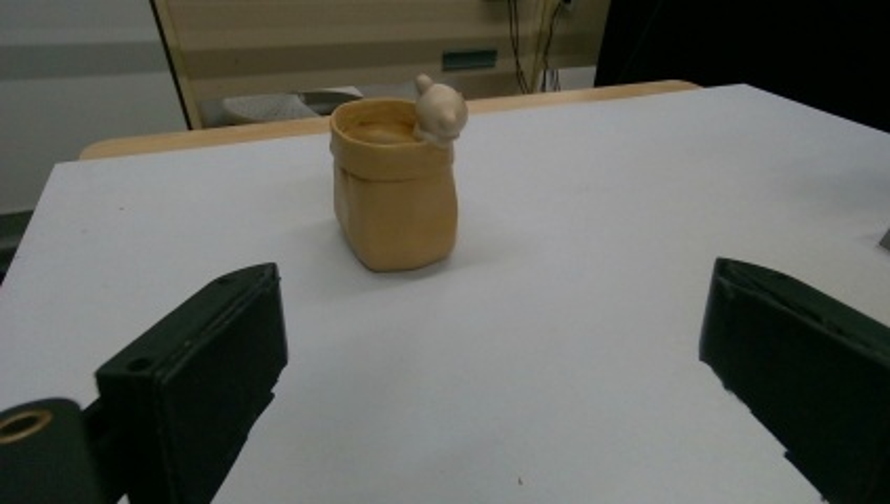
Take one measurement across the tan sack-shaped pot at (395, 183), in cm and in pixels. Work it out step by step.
Physical span ≈ 10.7 cm
Opposite edges: (388, 100), (400, 269)
Apparent span = √((400 - 388)² + (269 - 100)²) = 169 px
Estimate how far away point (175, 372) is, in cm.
6.0
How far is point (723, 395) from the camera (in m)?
0.212
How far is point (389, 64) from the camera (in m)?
1.446
